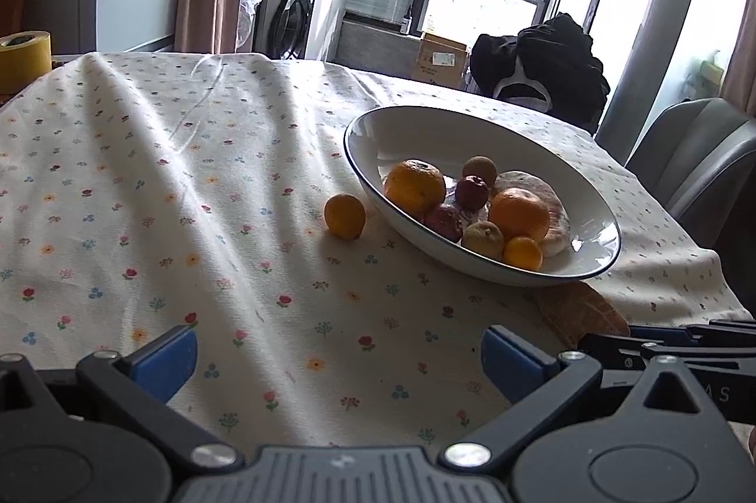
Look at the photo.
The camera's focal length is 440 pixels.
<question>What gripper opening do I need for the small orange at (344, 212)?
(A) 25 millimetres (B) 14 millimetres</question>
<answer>A</answer>
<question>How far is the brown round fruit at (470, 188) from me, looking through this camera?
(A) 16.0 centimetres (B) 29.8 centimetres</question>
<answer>B</answer>
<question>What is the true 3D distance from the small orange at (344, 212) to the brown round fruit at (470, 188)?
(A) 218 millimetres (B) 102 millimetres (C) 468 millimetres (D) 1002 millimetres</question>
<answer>B</answer>
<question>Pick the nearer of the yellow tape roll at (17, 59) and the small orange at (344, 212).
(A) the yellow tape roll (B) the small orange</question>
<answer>B</answer>
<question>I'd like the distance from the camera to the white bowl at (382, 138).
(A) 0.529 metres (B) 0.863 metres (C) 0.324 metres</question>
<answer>C</answer>
